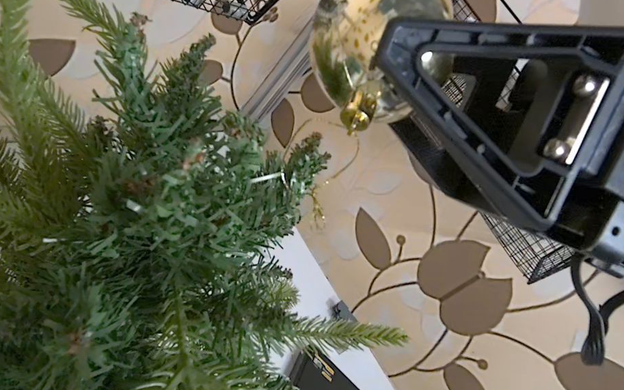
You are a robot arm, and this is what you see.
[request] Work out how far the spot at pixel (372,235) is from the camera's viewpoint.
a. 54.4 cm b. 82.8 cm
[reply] b
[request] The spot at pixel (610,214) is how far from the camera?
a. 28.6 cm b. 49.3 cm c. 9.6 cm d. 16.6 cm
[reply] d
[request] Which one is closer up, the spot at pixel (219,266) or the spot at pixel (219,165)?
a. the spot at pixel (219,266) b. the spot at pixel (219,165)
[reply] b
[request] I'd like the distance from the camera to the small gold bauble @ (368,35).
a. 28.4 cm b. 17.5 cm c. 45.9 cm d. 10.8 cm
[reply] b
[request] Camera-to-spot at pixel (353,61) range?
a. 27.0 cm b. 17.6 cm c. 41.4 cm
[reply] b
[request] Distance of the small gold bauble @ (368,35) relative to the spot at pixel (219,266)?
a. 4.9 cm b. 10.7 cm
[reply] b
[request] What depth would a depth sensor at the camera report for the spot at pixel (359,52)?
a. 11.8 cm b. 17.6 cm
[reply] b
